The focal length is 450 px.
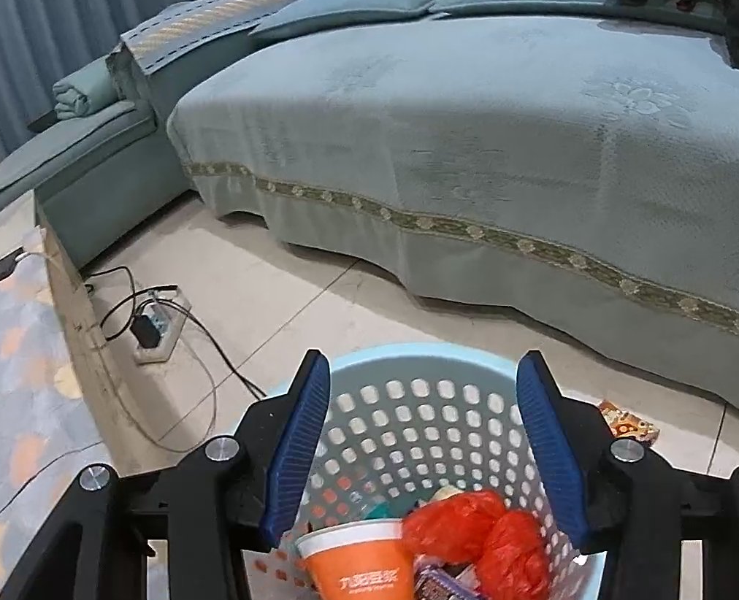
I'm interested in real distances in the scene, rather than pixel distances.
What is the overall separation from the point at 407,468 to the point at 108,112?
1410 mm

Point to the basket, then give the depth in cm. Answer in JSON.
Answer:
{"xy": [420, 365], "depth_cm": 32.8}

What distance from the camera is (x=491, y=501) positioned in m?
0.333

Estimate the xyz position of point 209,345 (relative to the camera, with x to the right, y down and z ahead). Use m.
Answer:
(-0.337, 0.099, 0.900)

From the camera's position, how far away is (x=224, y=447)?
3.17 inches

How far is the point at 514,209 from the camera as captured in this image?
1.829ft

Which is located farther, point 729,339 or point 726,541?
point 729,339

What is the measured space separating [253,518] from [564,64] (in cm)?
58.2

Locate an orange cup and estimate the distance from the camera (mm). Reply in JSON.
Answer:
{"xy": [365, 591], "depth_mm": 293}

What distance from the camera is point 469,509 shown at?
32.3 cm

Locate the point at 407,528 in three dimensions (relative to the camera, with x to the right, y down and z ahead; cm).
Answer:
(2.5, 18.3, 32.6)

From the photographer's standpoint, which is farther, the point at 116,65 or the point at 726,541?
the point at 116,65

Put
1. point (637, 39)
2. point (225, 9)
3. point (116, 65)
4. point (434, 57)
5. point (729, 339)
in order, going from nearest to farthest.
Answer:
point (729, 339) < point (637, 39) < point (434, 57) < point (225, 9) < point (116, 65)

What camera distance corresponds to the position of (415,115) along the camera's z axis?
560mm

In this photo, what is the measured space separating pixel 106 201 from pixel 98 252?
0.177 meters

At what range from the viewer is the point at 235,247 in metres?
1.170

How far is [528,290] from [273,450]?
622 millimetres

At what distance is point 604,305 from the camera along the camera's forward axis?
1.803 feet

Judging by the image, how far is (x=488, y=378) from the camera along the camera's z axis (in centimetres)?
30.3
